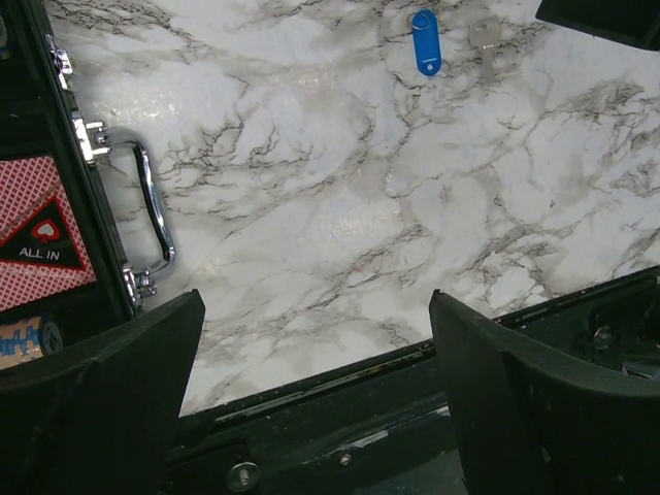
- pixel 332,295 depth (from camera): 35 centimetres
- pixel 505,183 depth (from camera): 39 centimetres
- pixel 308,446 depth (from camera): 38 centimetres
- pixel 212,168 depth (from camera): 30 centimetres
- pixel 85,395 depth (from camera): 8 centimetres
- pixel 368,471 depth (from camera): 41 centimetres
